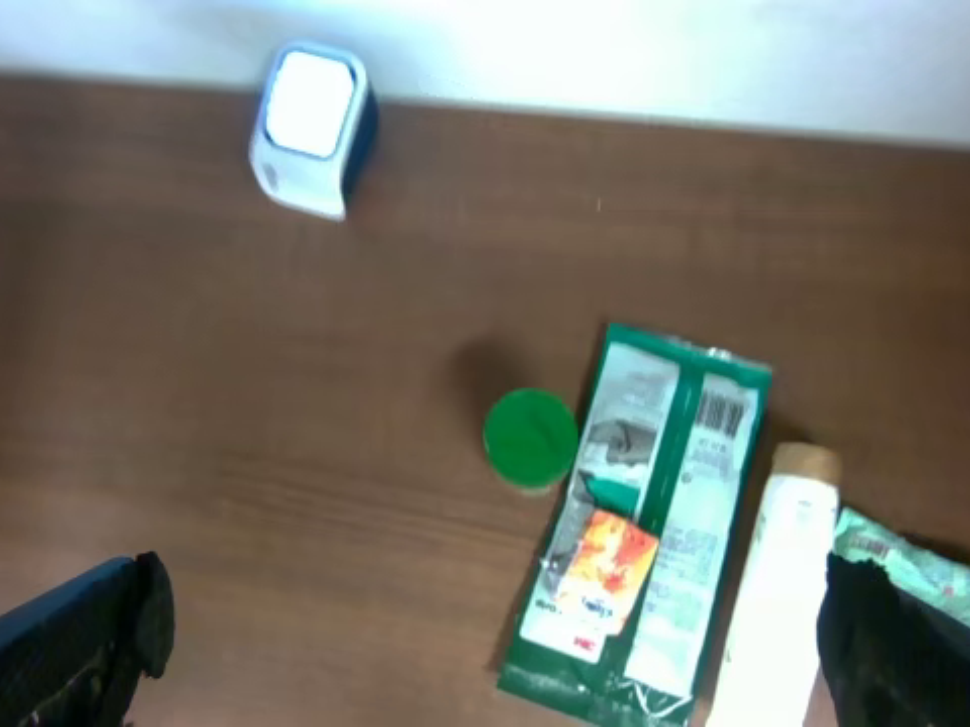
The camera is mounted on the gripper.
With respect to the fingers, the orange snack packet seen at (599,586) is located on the right.
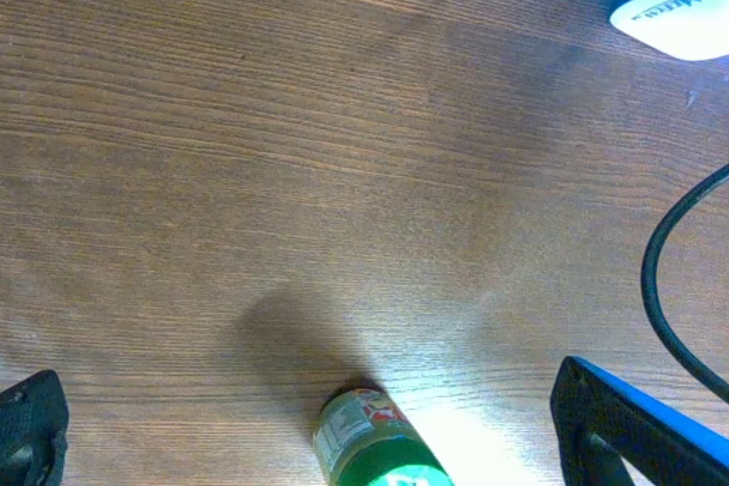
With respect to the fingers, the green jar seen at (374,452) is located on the right.
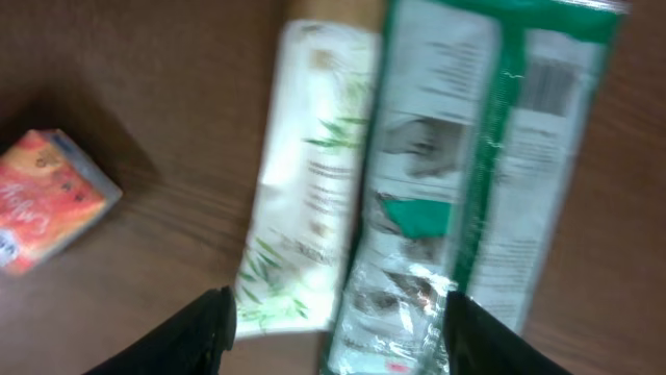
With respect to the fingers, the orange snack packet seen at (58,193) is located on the left.
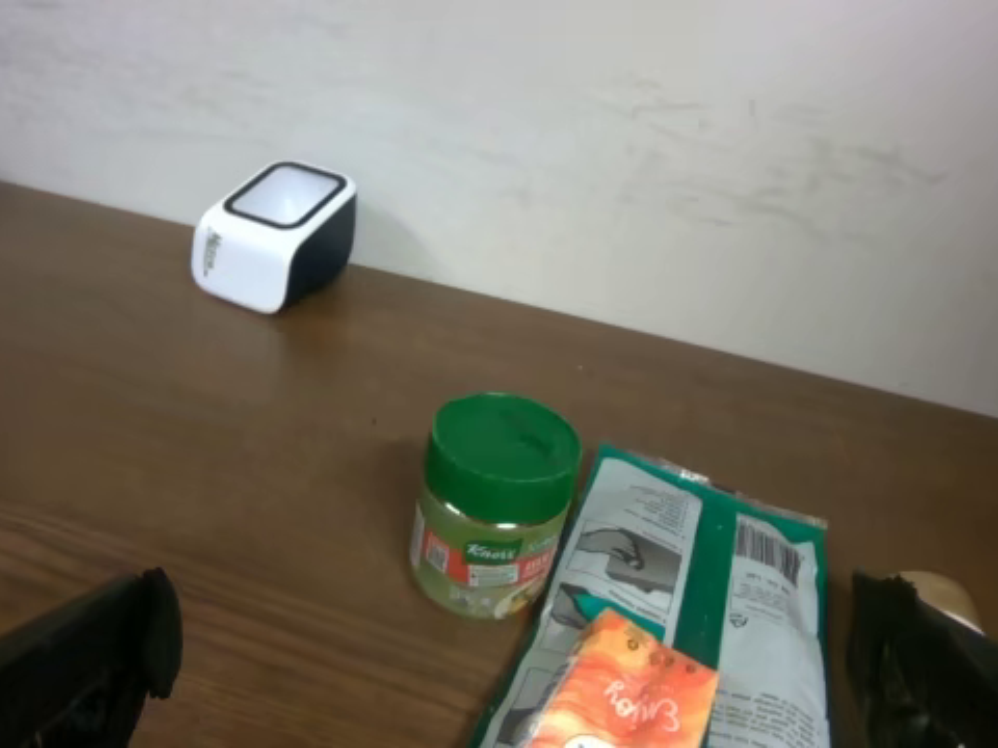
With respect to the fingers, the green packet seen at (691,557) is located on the right.
